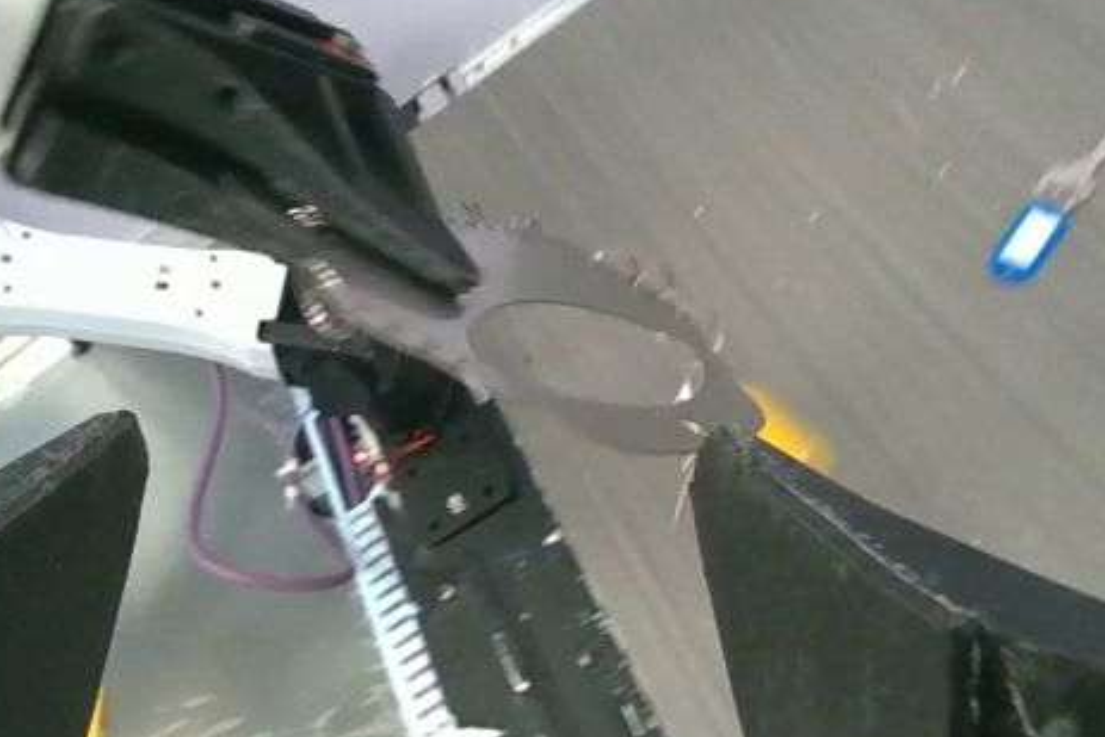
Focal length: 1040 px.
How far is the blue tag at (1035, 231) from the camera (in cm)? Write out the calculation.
Physical size ≈ 4.7 cm
Edge pixels: (1003, 279), (1054, 204)
Size in the image = √((1054 − 1003)² + (279 − 204)²) = 91 px
Depth = focal length × physical size ÷ size in the image = 1040 × 4.7 ÷ 91 = 53.7 cm
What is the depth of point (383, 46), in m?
0.848
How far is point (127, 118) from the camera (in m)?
0.267
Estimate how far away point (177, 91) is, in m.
0.260
